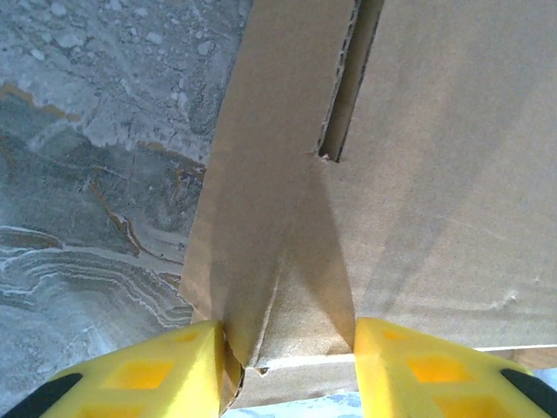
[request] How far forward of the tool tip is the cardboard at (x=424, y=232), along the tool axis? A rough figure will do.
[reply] Close to 3 centimetres.
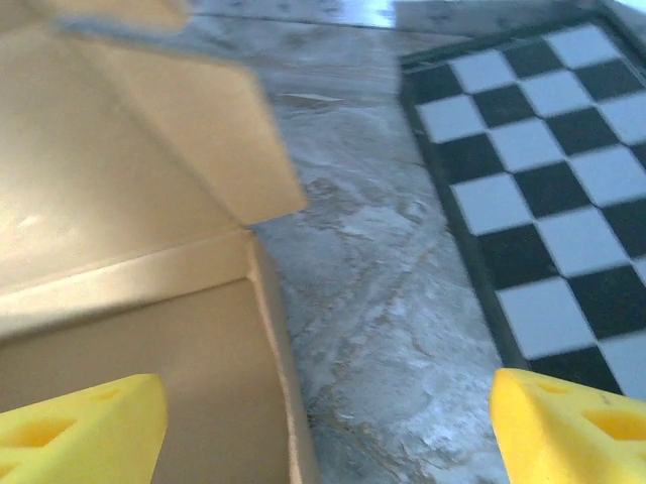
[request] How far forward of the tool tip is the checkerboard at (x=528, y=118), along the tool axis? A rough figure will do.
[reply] Close to 23 centimetres.
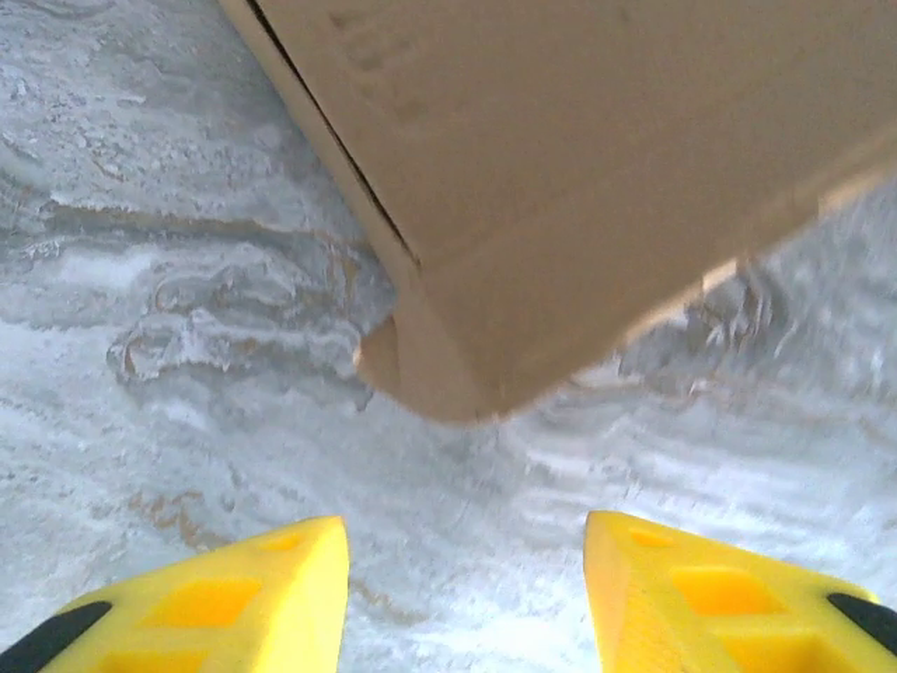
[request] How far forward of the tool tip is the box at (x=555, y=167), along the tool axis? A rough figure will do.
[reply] Close to 10 centimetres.
